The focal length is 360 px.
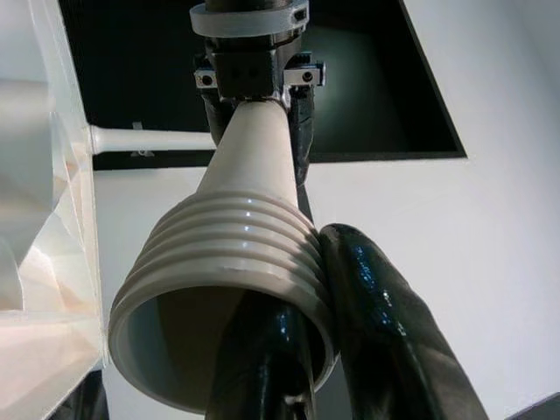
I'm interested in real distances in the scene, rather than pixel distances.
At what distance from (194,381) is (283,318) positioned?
38mm

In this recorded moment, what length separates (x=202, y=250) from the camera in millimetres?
67

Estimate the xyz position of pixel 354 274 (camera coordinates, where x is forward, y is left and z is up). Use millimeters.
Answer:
(68, -14, -13)

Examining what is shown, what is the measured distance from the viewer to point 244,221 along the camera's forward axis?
74 millimetres

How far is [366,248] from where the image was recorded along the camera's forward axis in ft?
0.245

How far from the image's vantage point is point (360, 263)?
0.229ft

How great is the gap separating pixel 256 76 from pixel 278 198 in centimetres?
12.2

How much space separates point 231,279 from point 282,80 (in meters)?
0.154

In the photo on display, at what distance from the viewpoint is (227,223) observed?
0.074 m

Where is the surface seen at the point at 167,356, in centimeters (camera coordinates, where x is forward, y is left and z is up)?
(8.4, 2.7, -3.6)

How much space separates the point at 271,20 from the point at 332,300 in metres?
0.150

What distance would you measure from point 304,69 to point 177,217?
0.494 ft

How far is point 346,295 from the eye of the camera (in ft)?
0.214

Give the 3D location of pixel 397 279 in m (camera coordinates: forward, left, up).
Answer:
(0.071, -0.024, -0.015)

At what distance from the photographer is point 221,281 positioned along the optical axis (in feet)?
0.209

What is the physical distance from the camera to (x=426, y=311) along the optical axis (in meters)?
0.067

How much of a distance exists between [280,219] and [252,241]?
0.038 ft

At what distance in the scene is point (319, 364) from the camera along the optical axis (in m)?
0.075
